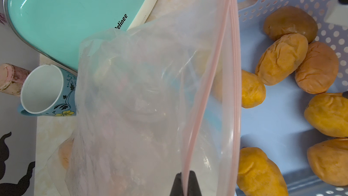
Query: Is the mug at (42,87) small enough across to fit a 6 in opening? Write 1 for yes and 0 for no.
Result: 1
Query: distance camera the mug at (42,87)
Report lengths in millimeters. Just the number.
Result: 255
